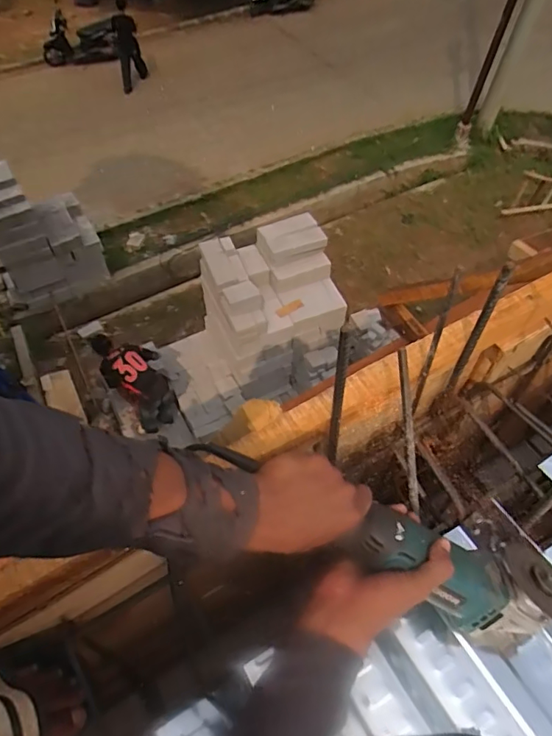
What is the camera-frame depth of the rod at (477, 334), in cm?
65.0
